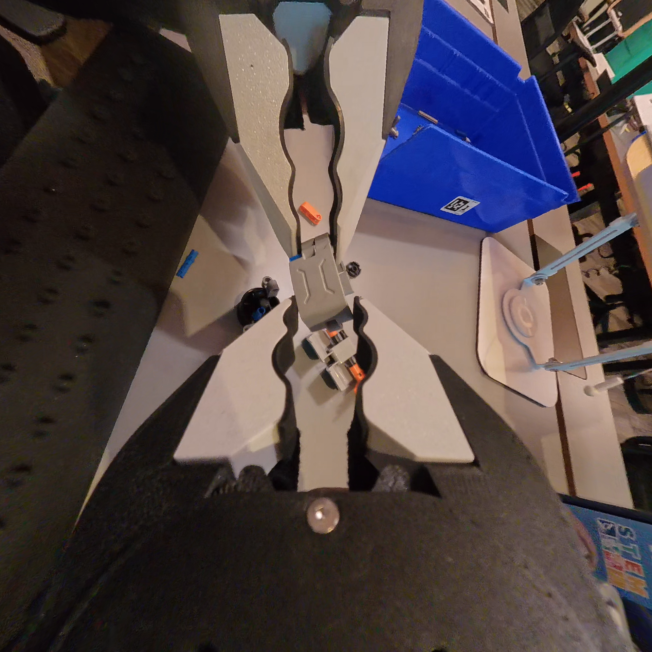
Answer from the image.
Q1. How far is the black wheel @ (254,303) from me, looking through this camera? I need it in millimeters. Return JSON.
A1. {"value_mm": 202}

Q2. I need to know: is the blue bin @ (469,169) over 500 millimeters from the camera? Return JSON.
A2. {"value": false}

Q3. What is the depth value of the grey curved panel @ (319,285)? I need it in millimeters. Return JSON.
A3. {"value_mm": 137}

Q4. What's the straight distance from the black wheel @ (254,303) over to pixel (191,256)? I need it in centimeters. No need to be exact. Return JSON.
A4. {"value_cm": 6}

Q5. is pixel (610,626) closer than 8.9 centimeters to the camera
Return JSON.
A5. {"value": true}

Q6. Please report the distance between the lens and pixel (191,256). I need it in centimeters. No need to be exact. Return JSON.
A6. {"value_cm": 20}

